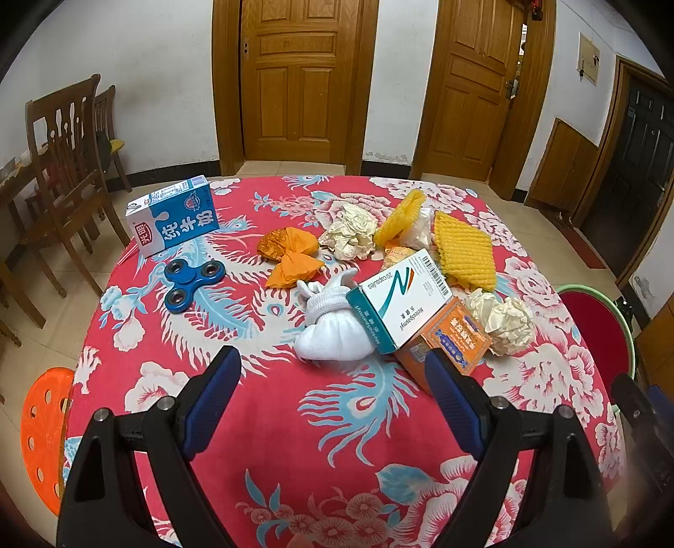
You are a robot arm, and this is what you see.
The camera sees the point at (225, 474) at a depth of 12.2 centimetres.
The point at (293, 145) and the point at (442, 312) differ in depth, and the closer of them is the point at (442, 312).
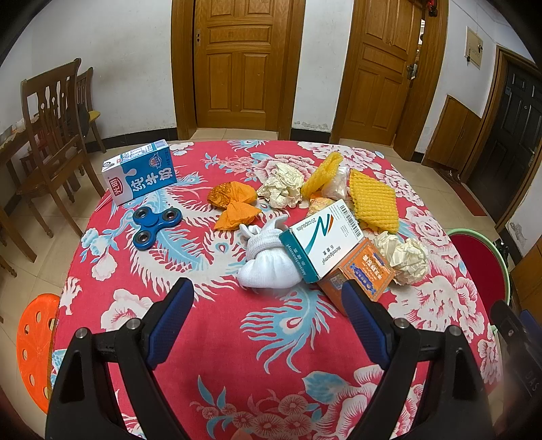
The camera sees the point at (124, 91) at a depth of 120.6 centimetres.
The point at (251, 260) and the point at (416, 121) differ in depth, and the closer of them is the point at (251, 260).
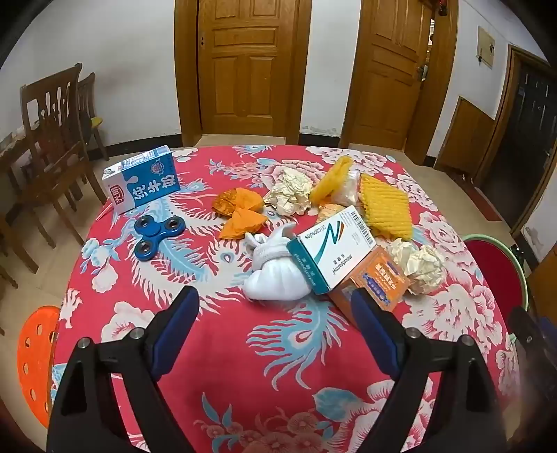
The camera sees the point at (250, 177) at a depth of 32.2 centimetres.
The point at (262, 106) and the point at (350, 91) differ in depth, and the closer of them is the point at (350, 91).
